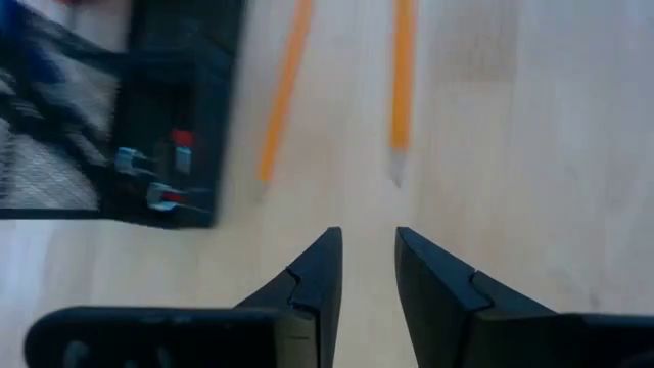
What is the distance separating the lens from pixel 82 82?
195mm

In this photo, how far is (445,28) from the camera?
7.86 inches

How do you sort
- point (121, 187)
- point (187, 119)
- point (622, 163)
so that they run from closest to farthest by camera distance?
point (622, 163), point (121, 187), point (187, 119)

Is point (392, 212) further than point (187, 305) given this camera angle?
No

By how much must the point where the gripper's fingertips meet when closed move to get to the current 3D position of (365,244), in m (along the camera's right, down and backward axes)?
(0.011, 0.015, -0.090)

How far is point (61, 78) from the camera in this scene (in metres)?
0.180

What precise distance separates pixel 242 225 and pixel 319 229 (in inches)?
2.11

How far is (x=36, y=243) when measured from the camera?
26.8 centimetres

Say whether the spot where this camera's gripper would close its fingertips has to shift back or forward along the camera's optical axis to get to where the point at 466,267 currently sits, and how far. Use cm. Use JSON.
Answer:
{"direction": "back", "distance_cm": 3.2}

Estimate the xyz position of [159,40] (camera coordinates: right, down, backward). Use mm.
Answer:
(-131, -114, -253)

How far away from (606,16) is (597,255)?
12.8 cm

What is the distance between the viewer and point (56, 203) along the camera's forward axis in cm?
18.1

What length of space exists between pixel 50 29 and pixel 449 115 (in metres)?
0.226

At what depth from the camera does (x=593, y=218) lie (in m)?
0.170

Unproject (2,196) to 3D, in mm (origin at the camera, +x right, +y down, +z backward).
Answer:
(-156, 4, -156)

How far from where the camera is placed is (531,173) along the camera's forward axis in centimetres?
17.9

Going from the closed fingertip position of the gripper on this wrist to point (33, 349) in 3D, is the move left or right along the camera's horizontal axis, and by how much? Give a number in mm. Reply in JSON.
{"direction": "left", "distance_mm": 42}

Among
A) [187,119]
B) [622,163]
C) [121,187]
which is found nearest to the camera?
[622,163]

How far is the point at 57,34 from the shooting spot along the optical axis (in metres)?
0.182

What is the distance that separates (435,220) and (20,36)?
0.232 meters

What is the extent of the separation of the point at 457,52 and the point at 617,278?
0.147 meters

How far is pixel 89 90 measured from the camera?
0.198 metres

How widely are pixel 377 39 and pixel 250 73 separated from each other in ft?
0.294

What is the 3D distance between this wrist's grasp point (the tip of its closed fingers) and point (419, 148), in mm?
106

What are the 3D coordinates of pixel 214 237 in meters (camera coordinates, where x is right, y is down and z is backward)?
(-0.079, 0.034, -0.226)

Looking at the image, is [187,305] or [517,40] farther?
[187,305]
